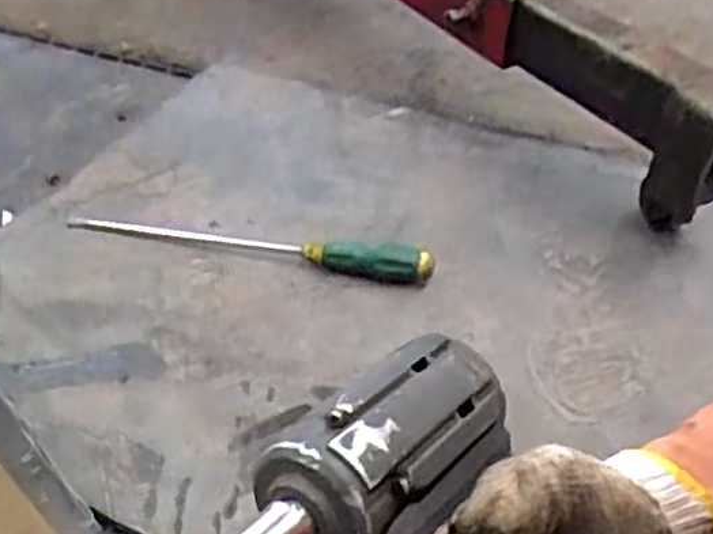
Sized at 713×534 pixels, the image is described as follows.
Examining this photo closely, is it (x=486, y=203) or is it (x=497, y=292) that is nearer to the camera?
(x=497, y=292)

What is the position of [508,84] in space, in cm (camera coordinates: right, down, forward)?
(18.9, -22.9, 109.1)

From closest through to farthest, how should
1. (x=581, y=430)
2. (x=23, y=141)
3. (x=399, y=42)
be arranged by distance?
(x=581, y=430) < (x=23, y=141) < (x=399, y=42)

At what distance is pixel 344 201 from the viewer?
0.882 m

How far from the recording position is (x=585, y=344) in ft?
2.392

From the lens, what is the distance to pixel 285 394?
26.36 inches

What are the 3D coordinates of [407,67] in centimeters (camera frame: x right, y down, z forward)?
(6.4, -26.4, 112.7)

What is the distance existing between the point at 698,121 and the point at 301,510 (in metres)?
0.571

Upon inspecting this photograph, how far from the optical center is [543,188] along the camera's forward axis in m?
0.904

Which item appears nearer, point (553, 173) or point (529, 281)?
point (529, 281)

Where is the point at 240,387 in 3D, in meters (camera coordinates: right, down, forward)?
(-0.099, 0.103, 0.672)

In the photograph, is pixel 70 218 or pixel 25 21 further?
pixel 25 21

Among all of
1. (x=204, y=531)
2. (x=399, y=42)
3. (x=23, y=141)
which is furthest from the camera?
(x=399, y=42)

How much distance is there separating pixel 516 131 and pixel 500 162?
7.8 cm

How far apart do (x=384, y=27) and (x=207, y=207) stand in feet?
1.634

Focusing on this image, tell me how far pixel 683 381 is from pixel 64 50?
3.023 ft

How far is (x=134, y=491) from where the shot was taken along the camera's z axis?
583 millimetres

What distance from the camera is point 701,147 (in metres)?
0.722

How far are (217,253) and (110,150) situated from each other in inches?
9.24

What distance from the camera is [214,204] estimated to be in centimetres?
87.2

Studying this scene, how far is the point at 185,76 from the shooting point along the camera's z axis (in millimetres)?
1135

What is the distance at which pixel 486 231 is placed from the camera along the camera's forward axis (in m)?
0.842

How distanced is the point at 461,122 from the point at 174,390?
19.91 inches
